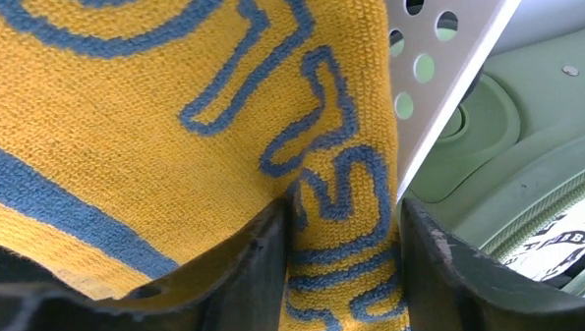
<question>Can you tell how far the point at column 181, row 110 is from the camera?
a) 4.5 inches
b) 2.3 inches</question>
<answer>a</answer>
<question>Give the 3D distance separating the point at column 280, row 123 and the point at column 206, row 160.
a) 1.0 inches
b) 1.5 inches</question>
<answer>a</answer>
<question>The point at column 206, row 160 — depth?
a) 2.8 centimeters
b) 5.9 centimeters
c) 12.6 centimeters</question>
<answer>c</answer>
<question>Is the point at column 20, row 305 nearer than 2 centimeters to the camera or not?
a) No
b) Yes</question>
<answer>a</answer>
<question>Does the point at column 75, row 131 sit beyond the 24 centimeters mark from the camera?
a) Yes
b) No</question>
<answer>b</answer>
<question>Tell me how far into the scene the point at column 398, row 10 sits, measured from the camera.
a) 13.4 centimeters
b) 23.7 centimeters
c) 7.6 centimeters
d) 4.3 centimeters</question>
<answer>a</answer>
